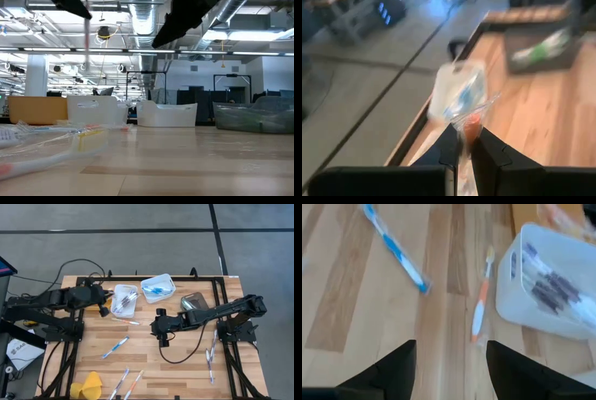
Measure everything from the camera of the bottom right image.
Q: What's the straight-line gap from fingertip to the white bin at [555, 289]? Reply in plain English.
A: Distance from the fingertips to the white bin at [555, 289]: 28 centimetres.
